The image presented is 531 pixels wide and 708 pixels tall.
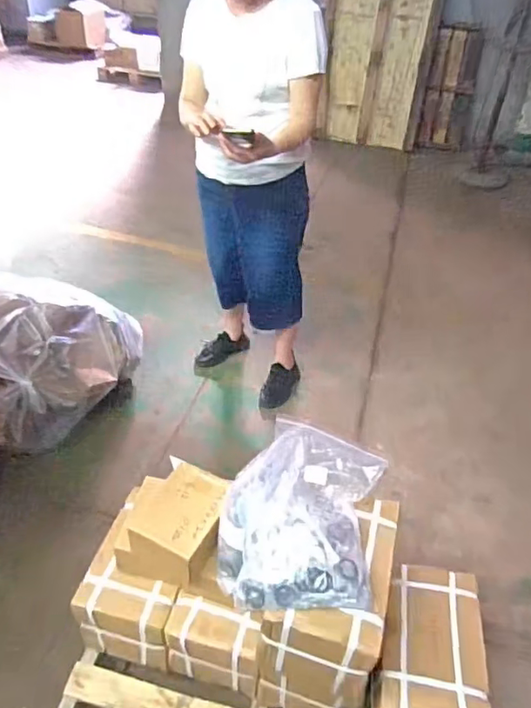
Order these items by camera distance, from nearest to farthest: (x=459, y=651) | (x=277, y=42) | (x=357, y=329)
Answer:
(x=459, y=651) < (x=277, y=42) < (x=357, y=329)

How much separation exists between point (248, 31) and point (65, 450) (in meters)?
1.313

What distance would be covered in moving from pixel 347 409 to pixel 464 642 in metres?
1.063

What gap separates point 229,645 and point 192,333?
52.86 inches

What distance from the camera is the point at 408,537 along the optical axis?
168.9 cm

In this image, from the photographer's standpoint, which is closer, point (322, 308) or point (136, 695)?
point (136, 695)

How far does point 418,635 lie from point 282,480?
44.0cm

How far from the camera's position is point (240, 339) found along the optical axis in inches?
86.62

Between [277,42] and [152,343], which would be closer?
[277,42]

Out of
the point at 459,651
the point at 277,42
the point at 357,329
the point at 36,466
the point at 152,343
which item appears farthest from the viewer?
the point at 357,329

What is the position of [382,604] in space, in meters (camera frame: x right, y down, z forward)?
(0.208, 0.444, 0.976)

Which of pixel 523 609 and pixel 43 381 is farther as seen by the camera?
pixel 43 381

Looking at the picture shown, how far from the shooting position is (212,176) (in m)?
1.606

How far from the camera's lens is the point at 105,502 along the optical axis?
1.787 metres

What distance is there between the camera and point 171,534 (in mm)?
1074

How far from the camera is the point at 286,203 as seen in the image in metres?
1.669

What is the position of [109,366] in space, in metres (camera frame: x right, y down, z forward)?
(-0.522, 0.042, 1.839)

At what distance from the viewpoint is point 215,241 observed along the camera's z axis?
182.0 cm

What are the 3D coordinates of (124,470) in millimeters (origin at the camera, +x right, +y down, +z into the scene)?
(-473, 388, 1841)

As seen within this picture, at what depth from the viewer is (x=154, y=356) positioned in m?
2.052

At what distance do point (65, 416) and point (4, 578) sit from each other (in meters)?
0.489

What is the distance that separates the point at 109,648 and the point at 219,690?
26.3 centimetres

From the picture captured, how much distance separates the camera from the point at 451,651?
1.098m
